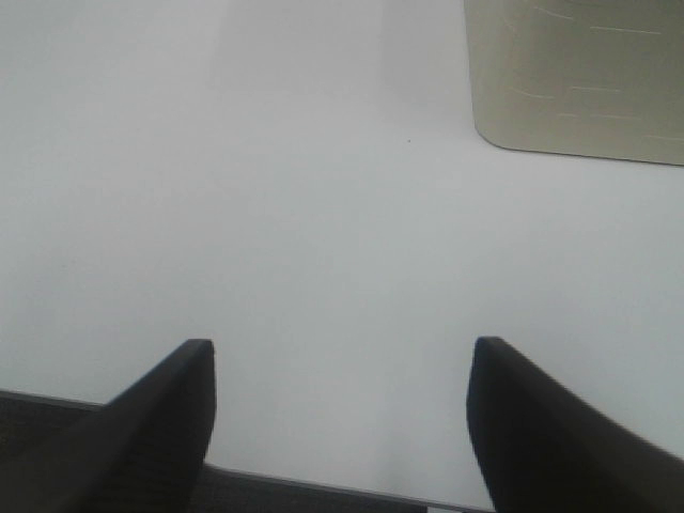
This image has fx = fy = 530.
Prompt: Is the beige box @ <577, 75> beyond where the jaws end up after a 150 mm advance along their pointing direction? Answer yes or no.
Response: yes

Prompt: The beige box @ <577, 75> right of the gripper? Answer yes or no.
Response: yes

